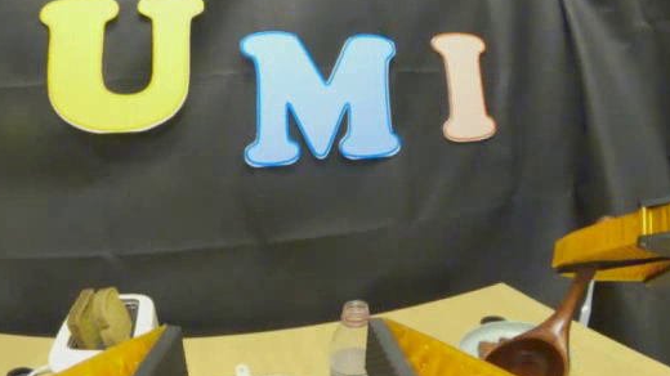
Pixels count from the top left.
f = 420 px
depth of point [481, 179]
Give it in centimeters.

101.5 cm

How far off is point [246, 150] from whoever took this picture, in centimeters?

88.0 cm

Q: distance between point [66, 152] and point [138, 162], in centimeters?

16.4 cm

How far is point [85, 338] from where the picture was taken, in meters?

0.463 m

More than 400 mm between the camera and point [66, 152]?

yes

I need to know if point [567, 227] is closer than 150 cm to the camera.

yes

